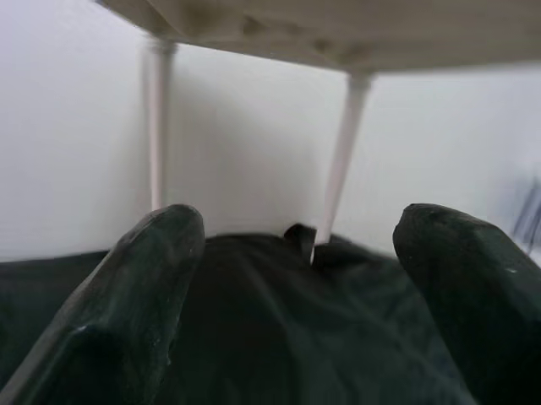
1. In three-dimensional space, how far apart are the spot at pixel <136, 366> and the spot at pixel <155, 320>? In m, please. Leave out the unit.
0.008
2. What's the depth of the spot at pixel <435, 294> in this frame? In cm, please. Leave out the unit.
8.1
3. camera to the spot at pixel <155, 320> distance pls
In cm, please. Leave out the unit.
6.6
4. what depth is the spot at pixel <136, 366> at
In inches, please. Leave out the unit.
2.4
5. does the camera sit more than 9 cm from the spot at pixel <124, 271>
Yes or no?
No
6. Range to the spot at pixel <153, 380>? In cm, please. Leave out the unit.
6.8
